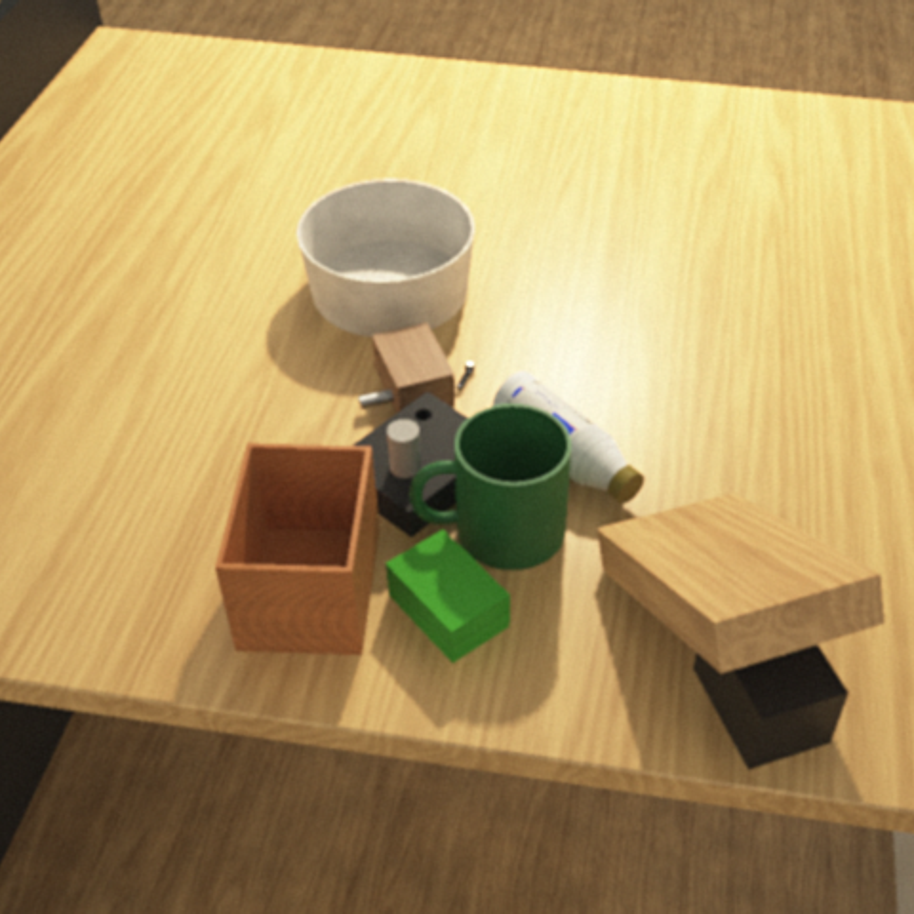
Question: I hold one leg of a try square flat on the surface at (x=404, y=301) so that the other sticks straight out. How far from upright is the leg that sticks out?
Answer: 85°

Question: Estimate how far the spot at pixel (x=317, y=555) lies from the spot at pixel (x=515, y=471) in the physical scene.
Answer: 174 mm

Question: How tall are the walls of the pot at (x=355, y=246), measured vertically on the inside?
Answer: 68 mm

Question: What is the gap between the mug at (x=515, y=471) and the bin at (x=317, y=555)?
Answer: 28 mm

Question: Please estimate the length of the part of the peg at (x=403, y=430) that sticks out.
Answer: 41 mm

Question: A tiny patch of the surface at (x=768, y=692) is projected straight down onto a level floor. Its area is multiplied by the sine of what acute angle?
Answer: 90°

